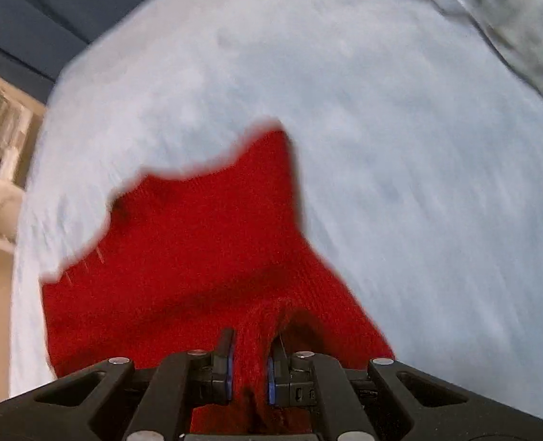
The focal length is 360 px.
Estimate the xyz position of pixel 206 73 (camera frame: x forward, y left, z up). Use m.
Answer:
(0.639, 0.121, 0.284)

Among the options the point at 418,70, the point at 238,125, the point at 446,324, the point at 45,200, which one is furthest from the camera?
the point at 45,200

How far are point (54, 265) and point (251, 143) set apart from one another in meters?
0.460

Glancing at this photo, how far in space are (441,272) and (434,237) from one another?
0.117ft

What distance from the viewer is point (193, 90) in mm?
630

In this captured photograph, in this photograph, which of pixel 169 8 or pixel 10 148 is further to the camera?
pixel 10 148

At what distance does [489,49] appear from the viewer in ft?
1.229

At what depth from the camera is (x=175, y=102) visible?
644mm

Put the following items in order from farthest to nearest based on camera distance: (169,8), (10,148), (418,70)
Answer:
(10,148) > (169,8) > (418,70)

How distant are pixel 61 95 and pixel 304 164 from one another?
1083mm

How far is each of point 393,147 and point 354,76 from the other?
0.140 meters

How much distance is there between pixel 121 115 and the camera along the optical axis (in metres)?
0.741

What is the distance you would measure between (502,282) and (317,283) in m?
0.179

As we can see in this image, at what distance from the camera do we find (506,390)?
0.752ft

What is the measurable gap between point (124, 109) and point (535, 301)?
823 millimetres

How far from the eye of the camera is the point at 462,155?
1.116ft

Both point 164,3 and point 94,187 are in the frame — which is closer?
point 94,187

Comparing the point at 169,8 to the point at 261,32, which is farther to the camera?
the point at 169,8

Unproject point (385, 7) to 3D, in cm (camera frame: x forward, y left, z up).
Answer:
(50.0, -19.2, 35.7)

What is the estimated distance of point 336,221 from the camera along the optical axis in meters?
0.377

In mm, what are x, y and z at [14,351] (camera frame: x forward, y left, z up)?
(572, 541, -264)

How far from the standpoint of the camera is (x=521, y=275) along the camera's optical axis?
0.264 meters

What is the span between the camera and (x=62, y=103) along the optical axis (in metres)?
1.028
